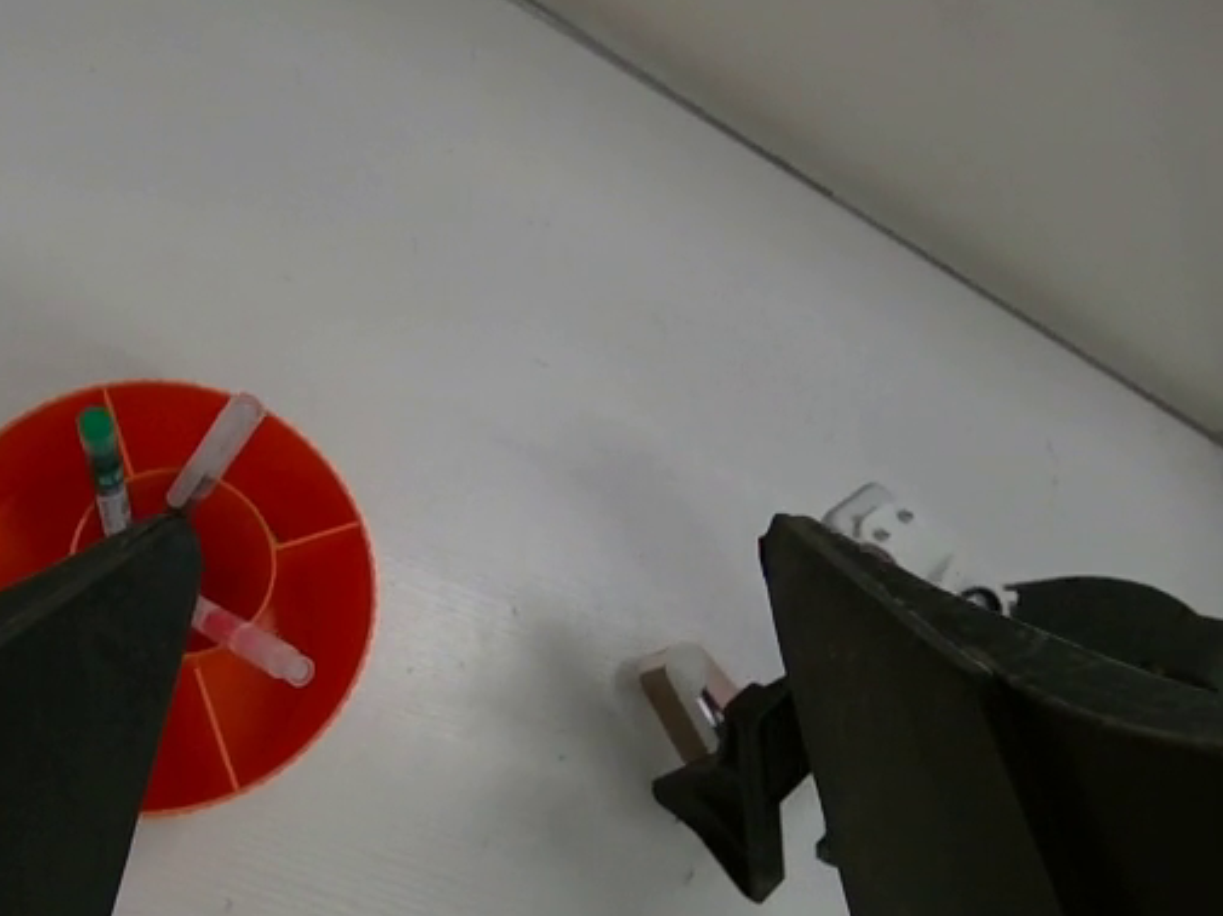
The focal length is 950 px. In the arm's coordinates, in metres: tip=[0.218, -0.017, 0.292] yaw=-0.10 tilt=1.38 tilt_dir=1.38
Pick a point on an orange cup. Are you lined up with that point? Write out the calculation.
Orange cup: pixel (228, 696)
Going straight down, the gripper lands at: (284, 691)
Error right in the picture ≈ 0.000 m
Error up in the picture ≈ 0.014 m
Picture right, in the arm's axes = (cos(yaw), sin(yaw)) = (cos(-0.10), sin(-0.10)) = (0.995, -0.100)
Picture up, in the arm's axes = (-sin(yaw), cos(yaw)) = (0.100, 0.995)
Move = error right * picture right + error up * picture up = 0.000 * (0.995, -0.100) + 0.014 * (0.100, 0.995) = (0.001, 0.014) m
Target = tip + move = (0.218, -0.017) + (0.001, 0.014) = (0.219, -0.003) m
Distance to move = sqrt(0.001^2 + 0.014^2) = 0.014 m
Lined up (within 0.02 m)? 0.014 < 0.02, so yes
